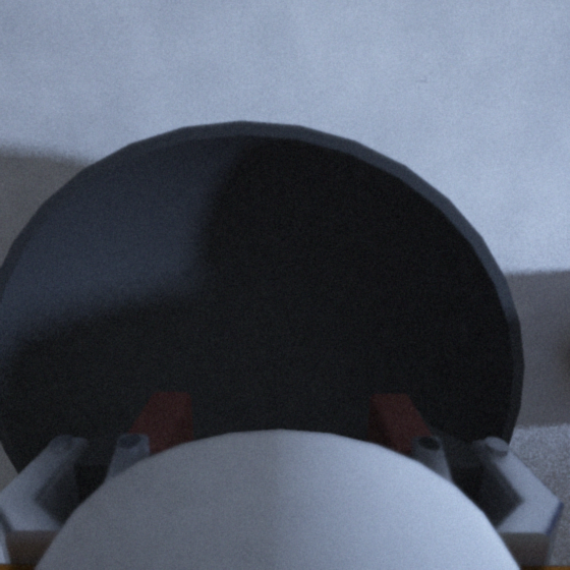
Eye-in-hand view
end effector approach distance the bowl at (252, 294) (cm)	3.6
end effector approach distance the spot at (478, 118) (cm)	3.8
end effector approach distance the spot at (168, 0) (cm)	3.8
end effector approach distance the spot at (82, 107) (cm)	3.9
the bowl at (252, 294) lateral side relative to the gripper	left
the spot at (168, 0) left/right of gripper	left
